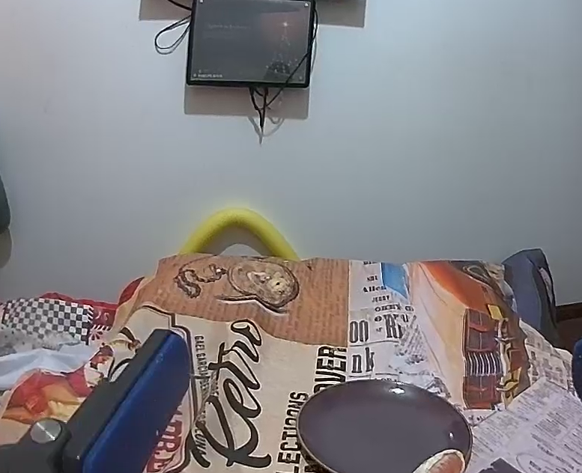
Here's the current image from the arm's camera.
Operator: How far into the scene is the cloth-covered table at [247, 371], counting from the camera? (in inches)
Robot: approximately 23.3 in
Operator: Is the surface at [54, 36] located more distant from the camera compared to the surface at [114, 412]? Reply YES or NO.
Robot: YES
Operator: More than 10 in between the camera and the dark purple plate at [382, 431]? Reply YES or NO.
Robot: YES
Operator: How far from the camera would you say the surface at [189, 472] is? (in inches)
Robot: approximately 16.1 in
Operator: The dark purple plate at [382, 431] is how far from the cloth-covered table at [247, 371]? (in inches)
Robot: approximately 7.6 in
Operator: How far away does the surface at [198, 37] sit from the point where this was shot? (in inches)
Robot: approximately 51.9 in
Operator: Depth to the surface at [556, 472], please. (in inches)
Robot: approximately 15.4 in
